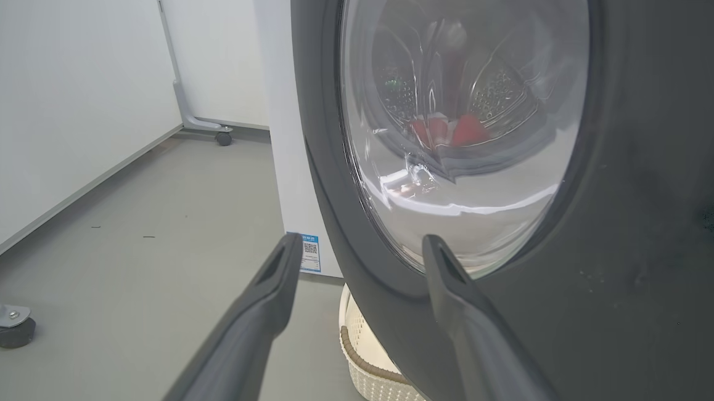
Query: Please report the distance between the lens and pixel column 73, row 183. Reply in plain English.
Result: Pixel column 73, row 183 sits 761 millimeters from the camera.
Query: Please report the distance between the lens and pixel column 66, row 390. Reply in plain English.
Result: Pixel column 66, row 390 sits 431 millimeters from the camera.
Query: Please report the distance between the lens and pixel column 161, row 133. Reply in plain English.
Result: Pixel column 161, row 133 sits 1067 millimeters from the camera.
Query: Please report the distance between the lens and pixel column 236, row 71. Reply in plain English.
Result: Pixel column 236, row 71 sits 1047 millimeters from the camera.
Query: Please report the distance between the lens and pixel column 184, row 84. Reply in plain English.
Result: Pixel column 184, row 84 sits 1117 millimeters from the camera.
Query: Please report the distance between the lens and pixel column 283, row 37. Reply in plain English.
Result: Pixel column 283, row 37 sits 384 millimeters from the camera.
